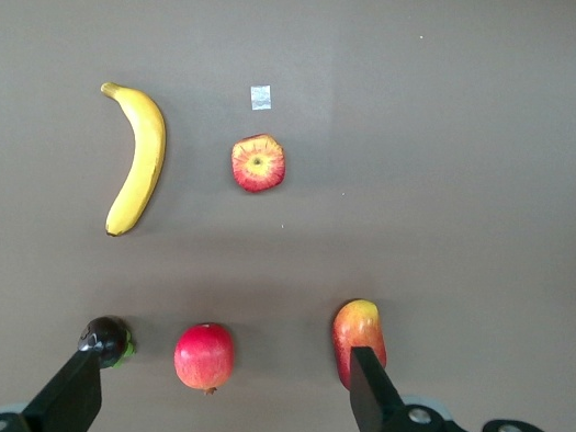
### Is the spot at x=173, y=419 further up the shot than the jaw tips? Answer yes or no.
No.

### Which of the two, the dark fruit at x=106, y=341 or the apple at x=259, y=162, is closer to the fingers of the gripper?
That's the apple.

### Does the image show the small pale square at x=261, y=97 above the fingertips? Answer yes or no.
Yes.

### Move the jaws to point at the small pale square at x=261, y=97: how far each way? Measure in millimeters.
Move 19 millimeters right and 157 millimeters up to align with the small pale square at x=261, y=97.

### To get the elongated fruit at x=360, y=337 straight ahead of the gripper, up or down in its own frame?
For pointing at the elongated fruit at x=360, y=337, the required vertical shift in the tool frame is down.

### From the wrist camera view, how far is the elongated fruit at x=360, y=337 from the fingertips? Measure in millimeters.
Looks like 405 millimeters.

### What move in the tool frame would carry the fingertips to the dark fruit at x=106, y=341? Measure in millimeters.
Using the gripper's own axes, the move from the fingertips to the dark fruit at x=106, y=341 is 173 millimeters left, 147 millimeters down and 347 millimeters forward.

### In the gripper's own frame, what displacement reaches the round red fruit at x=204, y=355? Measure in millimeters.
In the end effector's own frame, reaching the round red fruit at x=204, y=355 takes a move of 51 millimeters left, 159 millimeters down and 336 millimeters forward.

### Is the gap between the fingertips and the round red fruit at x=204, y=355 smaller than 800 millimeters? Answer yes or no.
Yes

